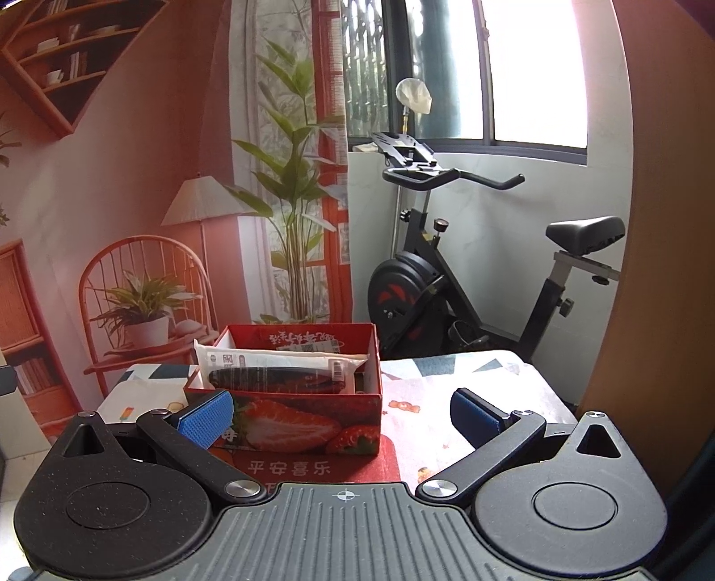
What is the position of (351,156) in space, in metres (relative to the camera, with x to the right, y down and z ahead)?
(0.043, -0.703, 1.400)

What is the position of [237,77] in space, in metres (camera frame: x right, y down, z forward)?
(-0.302, -0.674, 0.754)

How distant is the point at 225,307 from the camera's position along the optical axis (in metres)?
1.002

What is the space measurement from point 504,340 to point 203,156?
1081 mm

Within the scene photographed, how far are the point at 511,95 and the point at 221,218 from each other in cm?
128.4

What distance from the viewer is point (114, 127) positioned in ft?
2.063

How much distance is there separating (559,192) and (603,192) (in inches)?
6.74

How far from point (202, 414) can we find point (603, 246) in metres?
0.921

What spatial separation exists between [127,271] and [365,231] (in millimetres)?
1084

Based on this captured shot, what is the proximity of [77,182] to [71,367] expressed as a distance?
54.4cm

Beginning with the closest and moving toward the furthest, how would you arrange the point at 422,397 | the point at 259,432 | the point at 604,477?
the point at 604,477 → the point at 259,432 → the point at 422,397

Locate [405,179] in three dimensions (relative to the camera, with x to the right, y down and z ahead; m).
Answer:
(0.185, -0.387, 0.913)

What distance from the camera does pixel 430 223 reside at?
4.879ft

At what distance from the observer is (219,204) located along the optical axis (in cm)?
87.7

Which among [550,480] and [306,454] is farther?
[306,454]

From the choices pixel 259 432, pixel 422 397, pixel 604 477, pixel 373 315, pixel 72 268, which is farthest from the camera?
pixel 373 315

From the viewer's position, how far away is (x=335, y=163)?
102.2cm

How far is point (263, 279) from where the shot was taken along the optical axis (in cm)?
103.5

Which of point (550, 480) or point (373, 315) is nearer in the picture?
point (550, 480)

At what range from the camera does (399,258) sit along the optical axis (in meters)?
1.329

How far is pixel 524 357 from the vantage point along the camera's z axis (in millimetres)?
944

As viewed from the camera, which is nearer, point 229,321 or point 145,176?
point 145,176

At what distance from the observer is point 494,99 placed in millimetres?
1154
